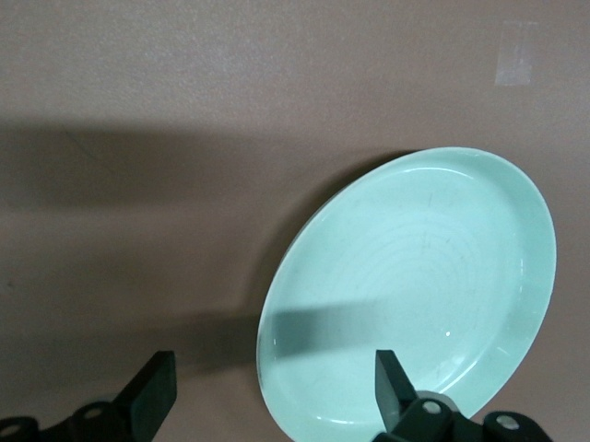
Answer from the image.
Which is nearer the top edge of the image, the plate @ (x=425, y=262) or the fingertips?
The plate @ (x=425, y=262)
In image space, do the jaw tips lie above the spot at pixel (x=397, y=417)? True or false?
True
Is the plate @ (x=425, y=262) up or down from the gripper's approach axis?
Up
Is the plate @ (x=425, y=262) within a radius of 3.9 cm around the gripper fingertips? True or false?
False
